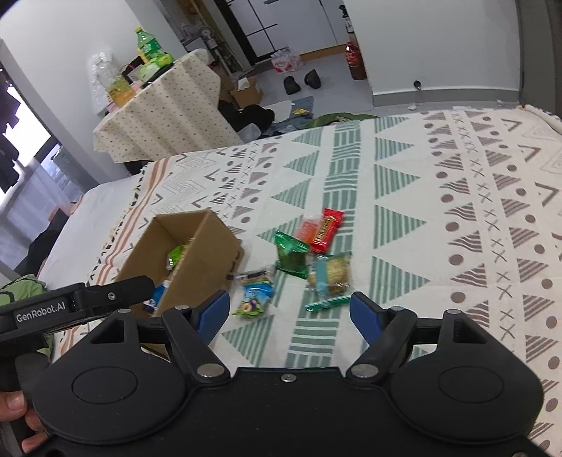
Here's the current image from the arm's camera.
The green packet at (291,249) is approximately 3.7 cm in width.
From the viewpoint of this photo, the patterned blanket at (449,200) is 31.0 cm away.
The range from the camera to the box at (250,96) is 188.5 cm.
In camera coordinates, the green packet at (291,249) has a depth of 33.2 cm.
